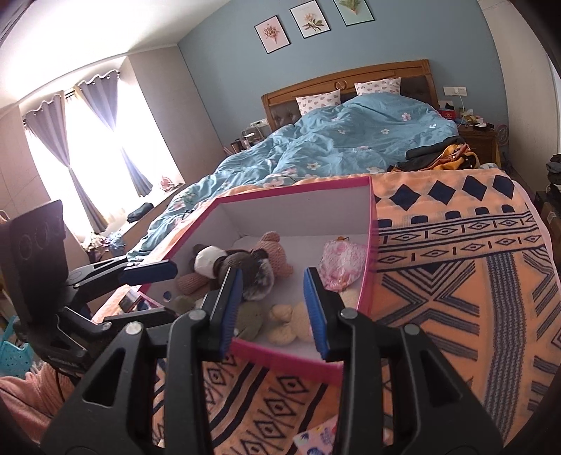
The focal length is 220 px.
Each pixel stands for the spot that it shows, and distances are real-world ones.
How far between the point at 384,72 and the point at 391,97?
0.411m

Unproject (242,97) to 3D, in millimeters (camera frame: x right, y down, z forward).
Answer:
(-354, -1476, 2298)

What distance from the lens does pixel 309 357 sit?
0.682ft

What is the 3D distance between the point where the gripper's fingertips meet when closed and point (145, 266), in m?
0.121

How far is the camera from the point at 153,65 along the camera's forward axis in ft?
6.180

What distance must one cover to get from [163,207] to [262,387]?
7.833ft

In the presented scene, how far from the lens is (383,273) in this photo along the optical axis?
10.18 inches

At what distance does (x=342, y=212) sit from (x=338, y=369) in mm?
246

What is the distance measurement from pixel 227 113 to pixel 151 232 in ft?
6.788

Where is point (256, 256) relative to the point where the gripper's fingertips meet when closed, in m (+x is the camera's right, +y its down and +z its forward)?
(-0.021, 0.010, 0.139)

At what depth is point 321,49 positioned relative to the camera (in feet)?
5.045

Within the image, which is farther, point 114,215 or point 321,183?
point 114,215

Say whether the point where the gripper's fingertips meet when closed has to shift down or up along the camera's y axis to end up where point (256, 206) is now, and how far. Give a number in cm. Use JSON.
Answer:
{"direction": "up", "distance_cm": 6.0}

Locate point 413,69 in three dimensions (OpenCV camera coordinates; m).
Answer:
(1.212, -1.283, 1.193)

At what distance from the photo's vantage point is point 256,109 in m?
2.313

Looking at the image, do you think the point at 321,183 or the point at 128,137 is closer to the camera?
the point at 321,183

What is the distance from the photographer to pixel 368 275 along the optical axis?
0.174 metres

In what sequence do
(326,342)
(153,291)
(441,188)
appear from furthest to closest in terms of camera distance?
(441,188)
(153,291)
(326,342)

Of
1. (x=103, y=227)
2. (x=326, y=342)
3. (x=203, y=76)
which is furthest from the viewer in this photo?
(x=203, y=76)

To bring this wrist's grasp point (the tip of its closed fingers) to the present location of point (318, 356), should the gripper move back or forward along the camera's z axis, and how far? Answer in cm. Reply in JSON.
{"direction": "forward", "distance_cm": 7.6}

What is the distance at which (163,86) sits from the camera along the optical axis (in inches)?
81.49

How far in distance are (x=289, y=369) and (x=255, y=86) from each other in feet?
8.475

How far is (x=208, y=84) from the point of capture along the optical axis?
7.724 ft

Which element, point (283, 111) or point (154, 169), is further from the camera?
point (154, 169)

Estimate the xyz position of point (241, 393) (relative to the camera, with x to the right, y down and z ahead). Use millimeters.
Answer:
(-36, 209, 194)

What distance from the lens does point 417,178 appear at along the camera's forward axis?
0.382 m

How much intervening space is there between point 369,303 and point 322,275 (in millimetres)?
89
